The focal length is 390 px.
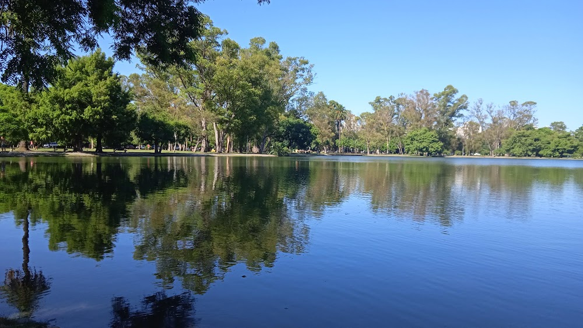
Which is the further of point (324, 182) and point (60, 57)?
point (324, 182)

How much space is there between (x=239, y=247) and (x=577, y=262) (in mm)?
8310

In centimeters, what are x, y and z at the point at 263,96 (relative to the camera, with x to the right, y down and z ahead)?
(-535, -1274, 7469)

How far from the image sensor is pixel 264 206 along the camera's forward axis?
15.9 meters

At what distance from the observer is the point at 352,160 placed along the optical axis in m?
74.3

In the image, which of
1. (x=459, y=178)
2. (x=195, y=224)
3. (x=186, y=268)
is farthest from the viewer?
(x=459, y=178)

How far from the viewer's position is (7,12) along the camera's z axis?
433 inches

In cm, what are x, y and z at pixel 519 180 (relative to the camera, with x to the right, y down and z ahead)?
(1977, 144, 3428)

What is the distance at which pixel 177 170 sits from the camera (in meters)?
33.7

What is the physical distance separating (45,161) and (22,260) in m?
36.9

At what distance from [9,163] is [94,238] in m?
33.6

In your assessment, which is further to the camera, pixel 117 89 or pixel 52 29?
pixel 117 89

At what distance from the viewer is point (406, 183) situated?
2825 cm

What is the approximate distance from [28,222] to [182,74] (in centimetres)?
6049

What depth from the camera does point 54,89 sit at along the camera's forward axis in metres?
51.2

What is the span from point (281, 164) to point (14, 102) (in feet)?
125

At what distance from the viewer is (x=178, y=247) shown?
938 centimetres

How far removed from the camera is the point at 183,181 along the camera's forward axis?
80.2ft

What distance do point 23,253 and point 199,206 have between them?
702 centimetres

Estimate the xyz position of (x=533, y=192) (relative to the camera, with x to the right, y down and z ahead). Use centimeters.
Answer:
(1523, 181, 2483)

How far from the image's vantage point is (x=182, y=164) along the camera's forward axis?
42688 mm

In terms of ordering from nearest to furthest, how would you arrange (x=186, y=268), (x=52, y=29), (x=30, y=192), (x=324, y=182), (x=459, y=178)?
(x=186, y=268) < (x=52, y=29) < (x=30, y=192) < (x=324, y=182) < (x=459, y=178)

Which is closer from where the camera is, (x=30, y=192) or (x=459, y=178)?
(x=30, y=192)
